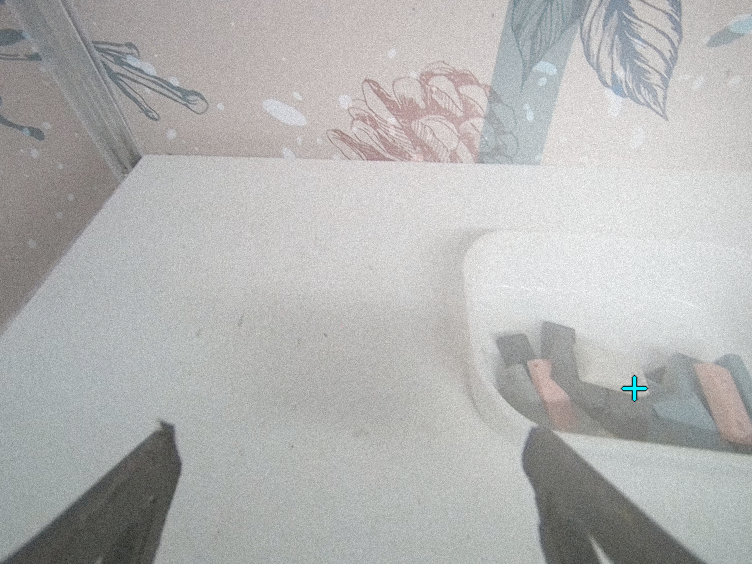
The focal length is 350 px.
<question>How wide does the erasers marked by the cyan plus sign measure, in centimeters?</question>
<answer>2.8</answer>
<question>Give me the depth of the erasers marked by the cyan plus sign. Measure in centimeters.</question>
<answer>24.4</answer>
